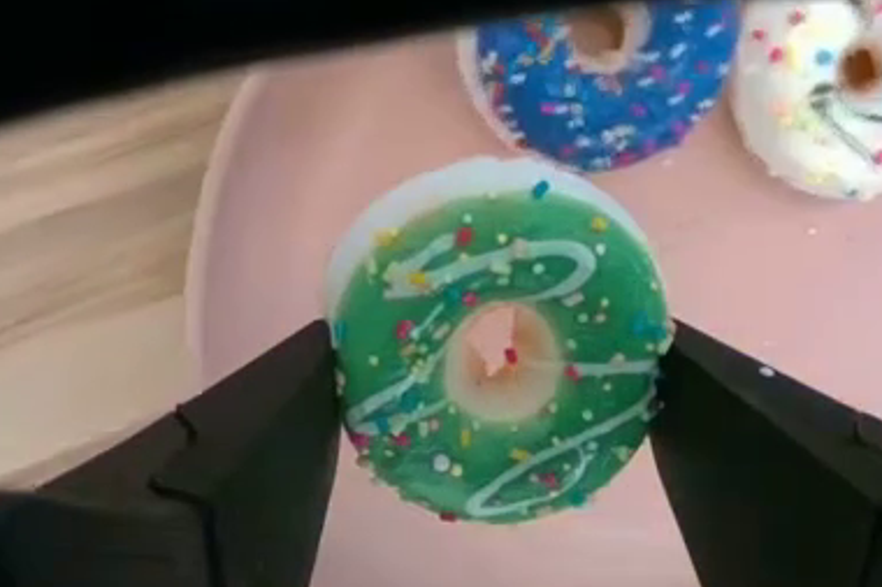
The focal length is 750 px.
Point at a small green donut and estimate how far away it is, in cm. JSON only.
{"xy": [500, 251], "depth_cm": 9.4}
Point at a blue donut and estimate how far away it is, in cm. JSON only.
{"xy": [593, 110], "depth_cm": 14.9}
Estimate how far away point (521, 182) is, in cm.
9.6
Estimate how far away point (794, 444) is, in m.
0.069
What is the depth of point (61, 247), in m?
0.174
